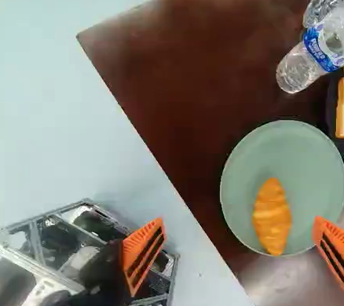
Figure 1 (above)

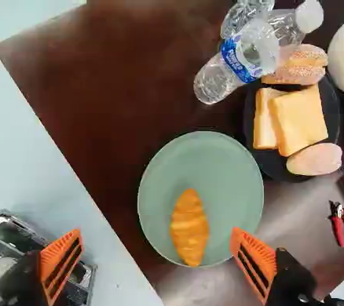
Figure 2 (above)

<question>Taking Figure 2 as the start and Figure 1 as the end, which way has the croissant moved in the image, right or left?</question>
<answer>Right</answer>
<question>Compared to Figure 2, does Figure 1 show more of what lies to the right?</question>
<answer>No</answer>
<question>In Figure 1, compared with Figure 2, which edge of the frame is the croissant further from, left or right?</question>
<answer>Left</answer>
